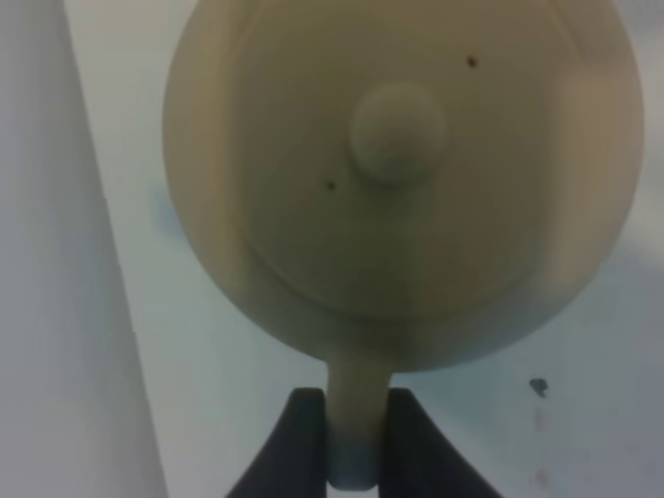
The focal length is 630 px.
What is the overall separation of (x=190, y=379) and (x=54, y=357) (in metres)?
0.06

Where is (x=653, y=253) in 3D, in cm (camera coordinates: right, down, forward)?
(8.9, 0.2, 17.6)

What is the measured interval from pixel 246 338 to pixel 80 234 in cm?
8.7

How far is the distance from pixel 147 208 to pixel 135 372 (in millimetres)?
86

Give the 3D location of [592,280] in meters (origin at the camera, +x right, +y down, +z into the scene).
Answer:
(0.077, 0.010, 0.187)

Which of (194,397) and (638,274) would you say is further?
(194,397)

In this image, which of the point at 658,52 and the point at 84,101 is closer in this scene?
the point at 658,52

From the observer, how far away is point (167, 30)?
0.23 metres

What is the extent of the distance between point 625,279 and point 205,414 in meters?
0.19

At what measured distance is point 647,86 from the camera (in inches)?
6.41

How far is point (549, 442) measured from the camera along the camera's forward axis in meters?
0.21

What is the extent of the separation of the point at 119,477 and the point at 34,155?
15.7cm

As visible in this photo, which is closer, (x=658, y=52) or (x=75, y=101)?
(x=658, y=52)

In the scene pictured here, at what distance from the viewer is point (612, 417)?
0.648 ft

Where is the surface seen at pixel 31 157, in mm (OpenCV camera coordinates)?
(-123, -36, 261)

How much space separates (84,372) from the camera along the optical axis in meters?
0.29

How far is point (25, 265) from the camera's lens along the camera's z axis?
0.877 ft

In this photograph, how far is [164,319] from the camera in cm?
28.2

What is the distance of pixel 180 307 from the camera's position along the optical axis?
27.5cm

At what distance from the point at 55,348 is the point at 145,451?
0.230 feet

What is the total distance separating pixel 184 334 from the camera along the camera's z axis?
0.916 feet
